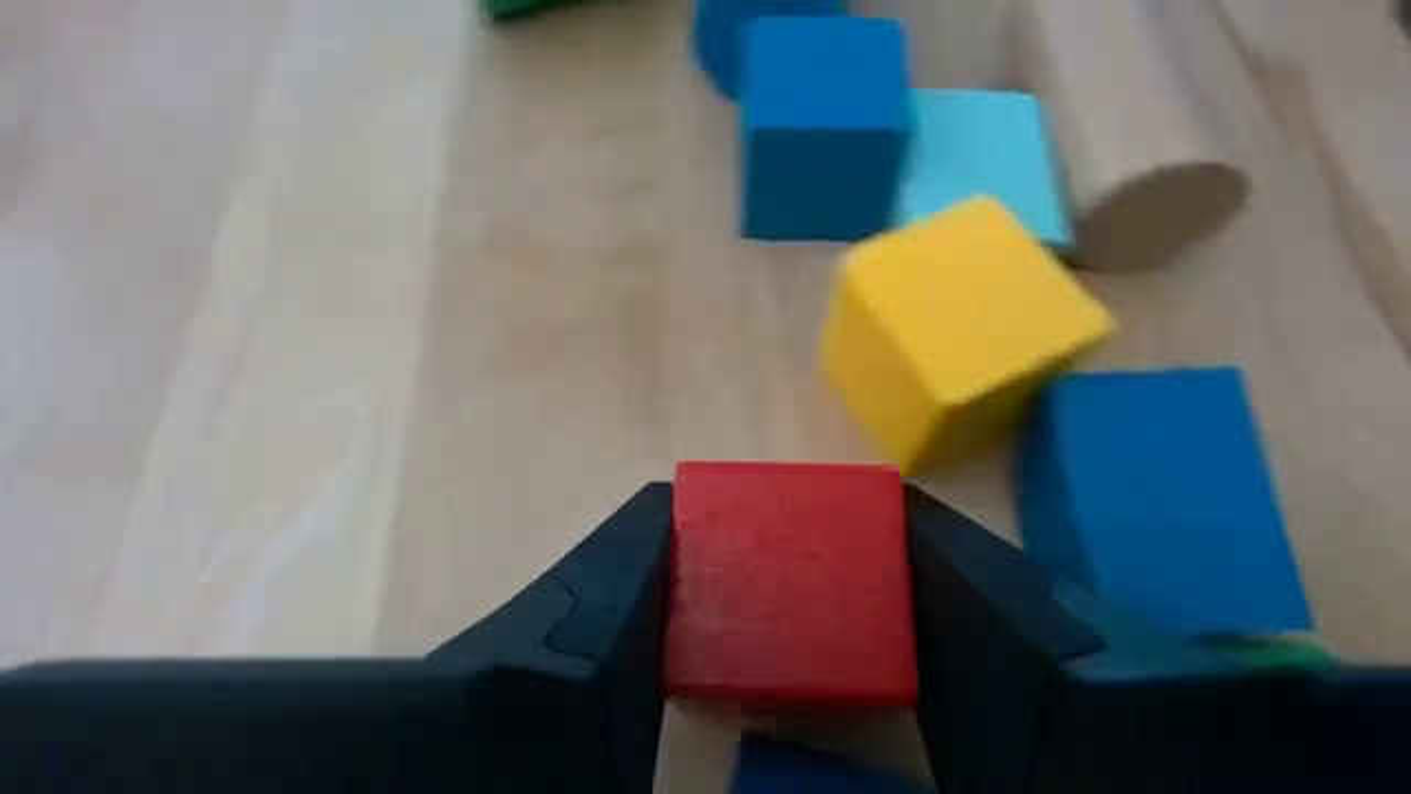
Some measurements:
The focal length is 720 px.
<question>Along the horizontal axis of the image, is the tan cylinder seen at column 1158, row 190 left or right of the red cube seen at column 790, row 640?</question>
<answer>right</answer>
<question>Compared with 50 mm, is the red cube seen at column 790, row 640 wider?</question>
<answer>no</answer>
<question>hey, quick one: if someone slid the tan cylinder seen at column 1158, row 190 over to the red cube seen at column 790, row 640, would it be getting closer to the camera or farther from it?</question>
<answer>closer</answer>
<question>Toward the red cube seen at column 790, row 640 in the image: is the tan cylinder seen at column 1158, row 190 moved up or down?</question>
<answer>down</answer>
